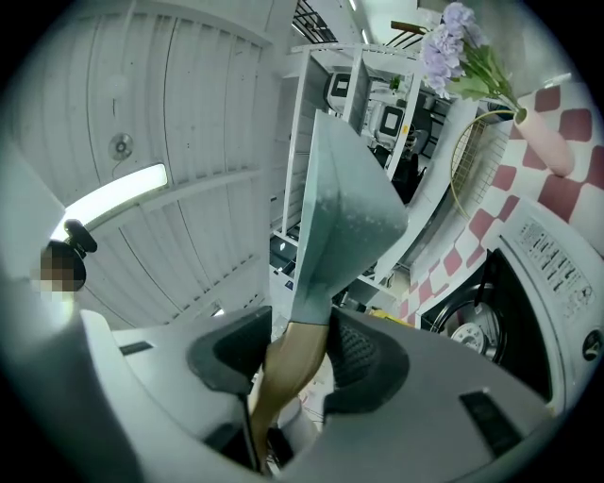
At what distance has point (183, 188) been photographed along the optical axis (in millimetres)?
1183

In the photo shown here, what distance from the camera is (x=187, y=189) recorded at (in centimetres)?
121.7

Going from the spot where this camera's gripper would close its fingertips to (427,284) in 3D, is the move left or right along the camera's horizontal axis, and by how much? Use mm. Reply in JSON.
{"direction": "right", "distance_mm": 450}

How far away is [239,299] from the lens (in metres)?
3.521

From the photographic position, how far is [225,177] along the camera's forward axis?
1572 millimetres

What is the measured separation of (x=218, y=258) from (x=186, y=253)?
656mm

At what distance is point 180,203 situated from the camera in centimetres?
137.3

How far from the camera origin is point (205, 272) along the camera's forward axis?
84.76 inches

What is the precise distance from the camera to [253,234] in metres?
2.938

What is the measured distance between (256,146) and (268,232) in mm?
1680

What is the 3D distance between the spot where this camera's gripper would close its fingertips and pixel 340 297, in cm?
548.5

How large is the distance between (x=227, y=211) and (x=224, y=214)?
0.252ft

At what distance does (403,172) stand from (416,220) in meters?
0.829

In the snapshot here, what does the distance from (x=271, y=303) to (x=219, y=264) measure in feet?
8.528

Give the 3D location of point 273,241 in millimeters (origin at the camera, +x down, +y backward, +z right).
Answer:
(136, -6799, -1327)

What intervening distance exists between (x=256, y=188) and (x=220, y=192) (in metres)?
0.667

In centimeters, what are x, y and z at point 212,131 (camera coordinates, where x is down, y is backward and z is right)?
(-128.4, -129.6, -104.6)

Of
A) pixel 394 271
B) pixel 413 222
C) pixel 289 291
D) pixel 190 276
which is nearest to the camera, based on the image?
pixel 413 222

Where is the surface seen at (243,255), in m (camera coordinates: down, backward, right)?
(0.348, -2.956, -1.228)

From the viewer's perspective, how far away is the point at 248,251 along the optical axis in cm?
305.0

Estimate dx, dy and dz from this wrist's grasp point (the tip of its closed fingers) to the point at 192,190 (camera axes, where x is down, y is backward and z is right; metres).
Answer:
(-0.584, -1.173, -1.155)

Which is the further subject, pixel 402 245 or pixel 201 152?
pixel 201 152

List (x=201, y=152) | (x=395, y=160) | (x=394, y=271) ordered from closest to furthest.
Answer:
1. (x=395, y=160)
2. (x=201, y=152)
3. (x=394, y=271)

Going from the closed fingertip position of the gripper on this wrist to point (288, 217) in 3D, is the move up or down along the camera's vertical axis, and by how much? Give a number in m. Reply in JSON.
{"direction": "up", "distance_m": 0.309}

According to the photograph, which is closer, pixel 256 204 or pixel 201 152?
pixel 201 152

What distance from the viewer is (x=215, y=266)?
232.8 cm
